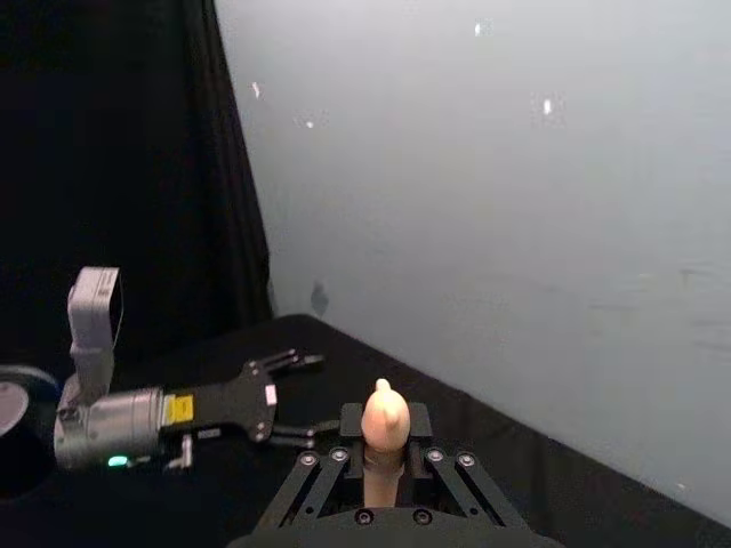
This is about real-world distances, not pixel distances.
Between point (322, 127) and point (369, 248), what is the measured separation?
0.681 feet

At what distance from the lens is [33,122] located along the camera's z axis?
0.769 meters

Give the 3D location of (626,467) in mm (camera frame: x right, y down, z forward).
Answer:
(265, 195, 449)

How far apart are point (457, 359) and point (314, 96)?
45.7 cm

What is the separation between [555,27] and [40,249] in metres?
0.882

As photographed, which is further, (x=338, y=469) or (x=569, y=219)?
(x=569, y=219)

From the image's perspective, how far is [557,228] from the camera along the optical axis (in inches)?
17.37

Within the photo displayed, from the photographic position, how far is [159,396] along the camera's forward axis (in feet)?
1.258

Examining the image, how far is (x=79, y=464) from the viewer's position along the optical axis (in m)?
0.348

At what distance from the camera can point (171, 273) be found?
3.134 ft

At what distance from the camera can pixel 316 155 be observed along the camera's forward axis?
749mm

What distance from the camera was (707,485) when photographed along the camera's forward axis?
0.392m

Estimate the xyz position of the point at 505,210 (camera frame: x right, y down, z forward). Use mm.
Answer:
(153, -69, 485)

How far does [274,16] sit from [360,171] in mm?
317

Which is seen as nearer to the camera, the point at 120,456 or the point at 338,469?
the point at 338,469

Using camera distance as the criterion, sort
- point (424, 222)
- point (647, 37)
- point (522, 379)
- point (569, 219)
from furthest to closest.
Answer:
point (424, 222), point (522, 379), point (569, 219), point (647, 37)

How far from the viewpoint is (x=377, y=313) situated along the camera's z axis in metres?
0.733

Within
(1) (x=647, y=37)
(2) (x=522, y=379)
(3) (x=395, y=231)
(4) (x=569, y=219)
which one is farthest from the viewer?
(3) (x=395, y=231)

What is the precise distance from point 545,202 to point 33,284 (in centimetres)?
87.2

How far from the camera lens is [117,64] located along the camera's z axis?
82.5cm

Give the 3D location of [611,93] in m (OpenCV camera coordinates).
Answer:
(0.206, -0.151, 0.370)

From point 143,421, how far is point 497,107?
44.0 cm

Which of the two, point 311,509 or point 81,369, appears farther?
point 81,369
